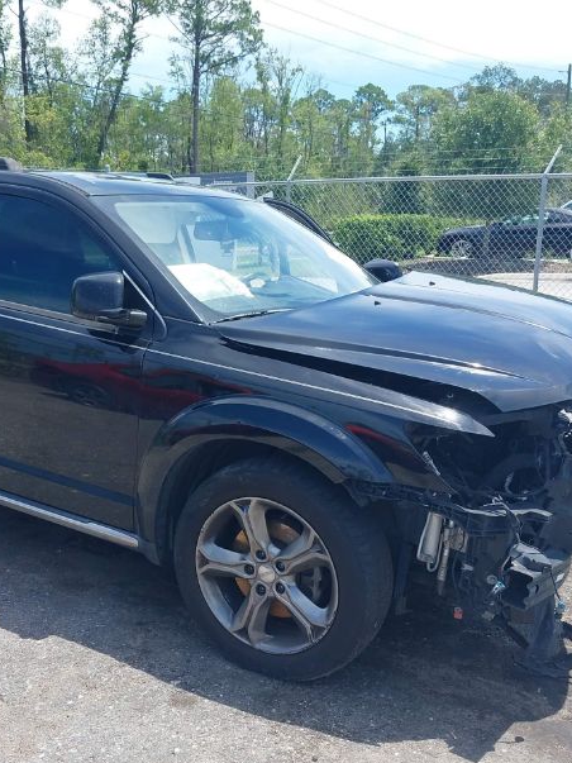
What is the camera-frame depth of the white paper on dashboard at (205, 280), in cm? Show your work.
Opposite edges: (167, 266), (253, 296)
True span across the line of sight: about 39.9 cm
Span in pixels = sqrt((253 - 167)^2 + (296 - 266)^2) = 91 px
Focal length: about 870 px
Depth = focal length * true span / span in pixels = 870 * 39.9 / 91 = 381.5 cm
